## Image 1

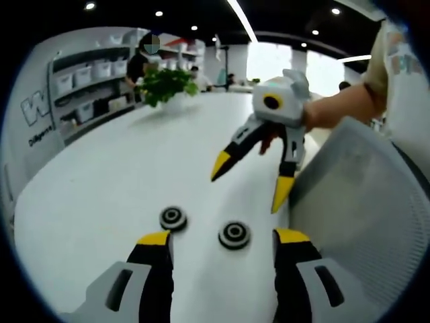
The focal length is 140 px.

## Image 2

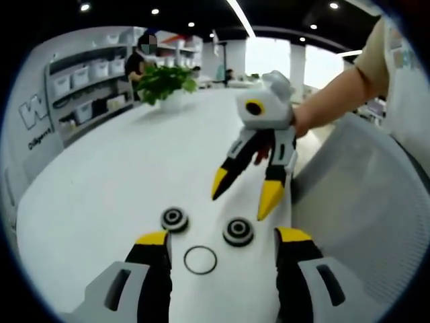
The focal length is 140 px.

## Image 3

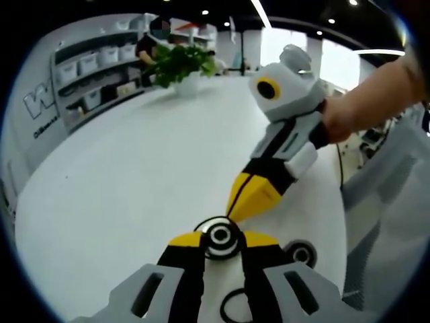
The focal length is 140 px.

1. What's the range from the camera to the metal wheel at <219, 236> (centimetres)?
It's roughly 12.7 cm from the lens.
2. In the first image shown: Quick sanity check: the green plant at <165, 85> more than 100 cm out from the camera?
nope
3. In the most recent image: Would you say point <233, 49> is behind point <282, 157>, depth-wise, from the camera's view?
yep
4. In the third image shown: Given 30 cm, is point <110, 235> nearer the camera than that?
yep
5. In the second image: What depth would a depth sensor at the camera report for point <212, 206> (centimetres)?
23.4 cm or so.
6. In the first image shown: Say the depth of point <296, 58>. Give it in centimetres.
The depth is 347.1 cm.
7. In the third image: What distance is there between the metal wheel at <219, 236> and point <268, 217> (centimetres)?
It comes to 6.8 cm.
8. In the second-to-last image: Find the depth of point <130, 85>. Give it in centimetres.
About 208.7 cm.
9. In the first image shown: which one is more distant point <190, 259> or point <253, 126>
Point <253, 126> is the farther one.
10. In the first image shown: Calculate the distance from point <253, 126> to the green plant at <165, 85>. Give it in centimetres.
62.6 cm
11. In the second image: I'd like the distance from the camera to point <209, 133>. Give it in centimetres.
About 47.4 cm from the camera.
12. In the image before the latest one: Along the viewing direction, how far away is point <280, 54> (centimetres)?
It's roughly 353.4 cm from the lens.
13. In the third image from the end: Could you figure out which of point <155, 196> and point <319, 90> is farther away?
point <319, 90>
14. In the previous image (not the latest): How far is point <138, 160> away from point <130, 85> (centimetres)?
My estimate is 279.6 cm.
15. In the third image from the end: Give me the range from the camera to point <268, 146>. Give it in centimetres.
Point <268, 146> sits about 25.1 cm away.
